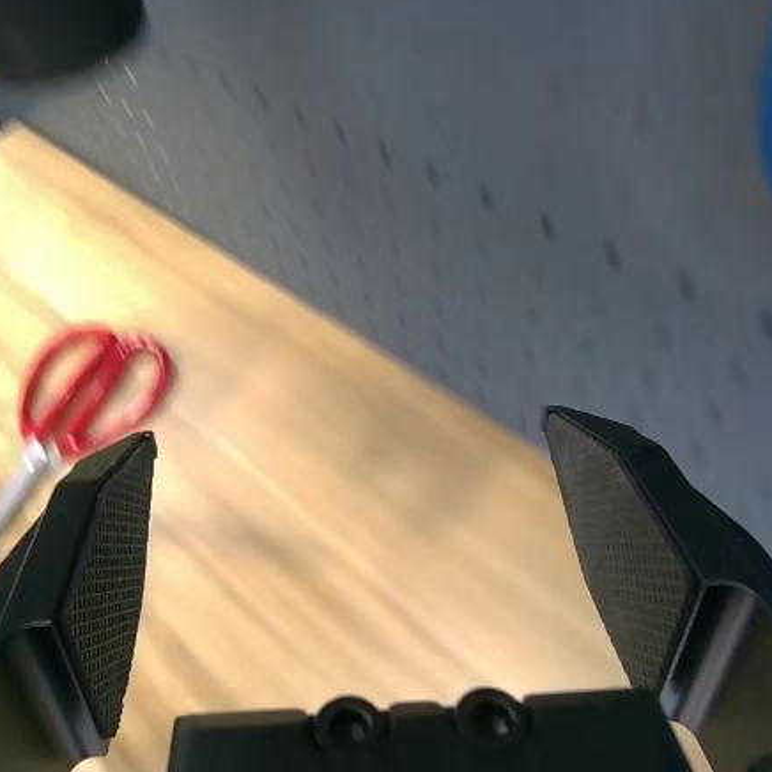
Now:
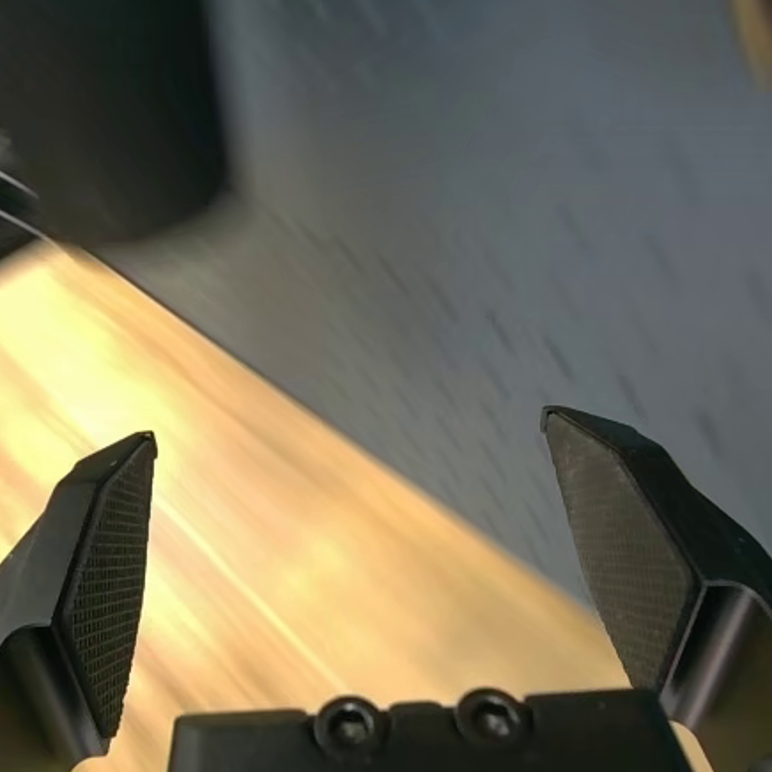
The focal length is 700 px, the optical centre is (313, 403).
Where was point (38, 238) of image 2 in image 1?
out of view
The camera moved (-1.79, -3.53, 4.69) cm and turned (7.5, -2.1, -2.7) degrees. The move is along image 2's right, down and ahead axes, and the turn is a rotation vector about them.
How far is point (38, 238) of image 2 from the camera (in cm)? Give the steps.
Match in image 1: out of view, so can't triangulate
Depth by eye ~ 81.2 cm
